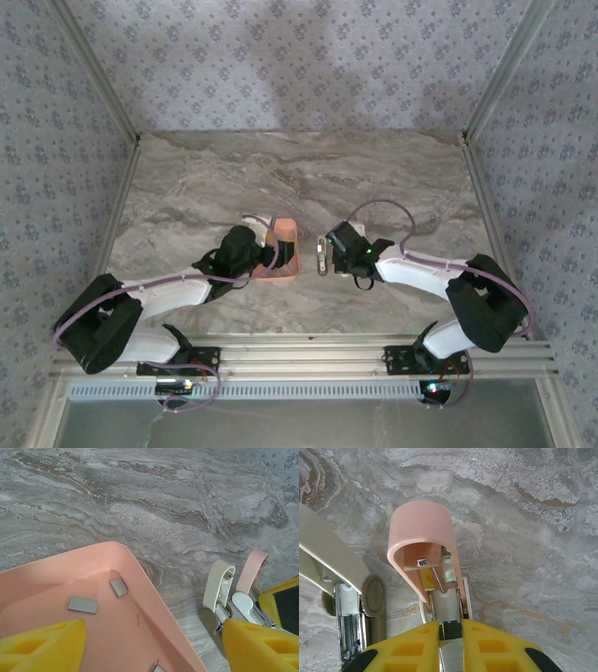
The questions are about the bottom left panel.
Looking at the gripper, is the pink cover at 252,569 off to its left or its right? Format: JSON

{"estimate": "right"}

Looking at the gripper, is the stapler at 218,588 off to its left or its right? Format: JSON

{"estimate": "right"}

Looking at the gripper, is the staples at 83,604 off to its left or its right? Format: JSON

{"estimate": "left"}

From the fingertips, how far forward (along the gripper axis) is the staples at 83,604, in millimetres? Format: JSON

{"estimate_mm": 72}

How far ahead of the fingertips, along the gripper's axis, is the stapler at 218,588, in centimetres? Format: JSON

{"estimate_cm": 8.2}

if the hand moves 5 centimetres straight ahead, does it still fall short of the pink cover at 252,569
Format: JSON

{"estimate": true}

